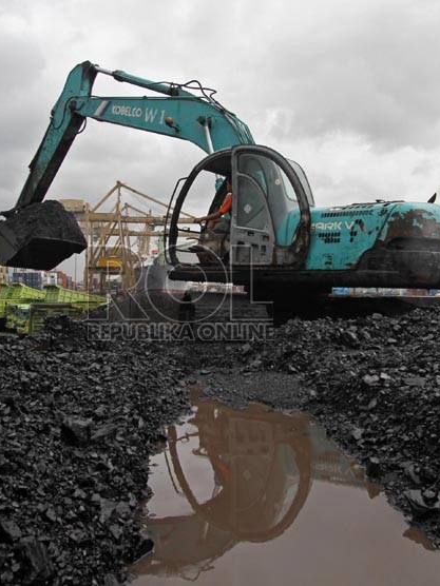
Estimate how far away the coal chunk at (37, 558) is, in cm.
225.4
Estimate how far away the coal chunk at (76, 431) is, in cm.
372.3
